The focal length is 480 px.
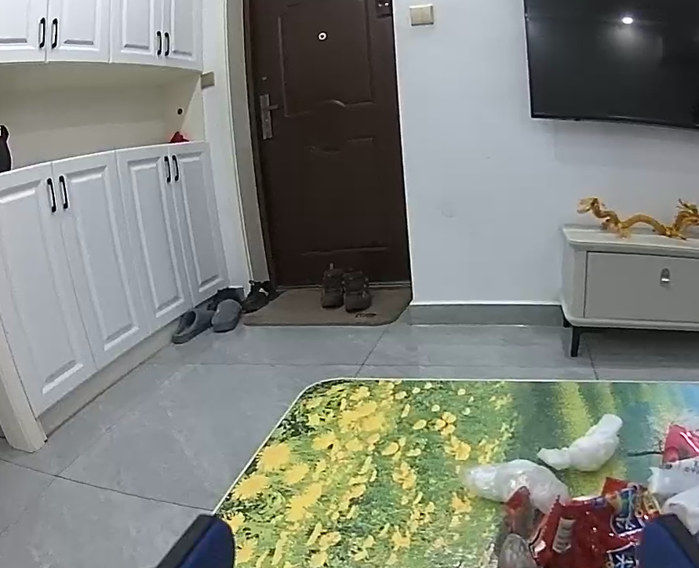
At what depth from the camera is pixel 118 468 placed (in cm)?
124.4

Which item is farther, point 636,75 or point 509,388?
point 636,75

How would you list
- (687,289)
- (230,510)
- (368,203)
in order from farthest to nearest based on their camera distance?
(368,203) → (687,289) → (230,510)

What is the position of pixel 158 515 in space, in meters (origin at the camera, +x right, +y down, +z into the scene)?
(-0.498, 0.537, 1.030)

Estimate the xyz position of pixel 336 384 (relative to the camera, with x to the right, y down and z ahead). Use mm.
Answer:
(-15, 113, 541)

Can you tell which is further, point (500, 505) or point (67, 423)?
point (67, 423)

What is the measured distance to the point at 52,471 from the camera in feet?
4.160

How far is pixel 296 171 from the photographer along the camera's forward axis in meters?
2.263

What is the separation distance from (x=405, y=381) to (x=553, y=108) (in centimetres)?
122.4

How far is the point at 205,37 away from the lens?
2.027 meters

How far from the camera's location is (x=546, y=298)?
1.614 m

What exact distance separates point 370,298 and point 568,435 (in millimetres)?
1748

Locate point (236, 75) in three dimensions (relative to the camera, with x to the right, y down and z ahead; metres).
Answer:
(-0.564, -1.002, 2.120)

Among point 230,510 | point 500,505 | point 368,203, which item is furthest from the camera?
point 368,203

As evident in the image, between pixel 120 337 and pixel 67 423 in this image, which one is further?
pixel 120 337

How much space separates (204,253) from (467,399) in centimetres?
203.2

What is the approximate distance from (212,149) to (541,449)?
2143 mm

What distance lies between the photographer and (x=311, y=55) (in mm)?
2069

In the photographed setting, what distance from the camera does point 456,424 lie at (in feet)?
1.383

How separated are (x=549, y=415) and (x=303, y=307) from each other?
188.0 cm

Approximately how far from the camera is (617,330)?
155.9 cm

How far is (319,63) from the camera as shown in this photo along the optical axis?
81.52 inches

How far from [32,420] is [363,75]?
189.1cm
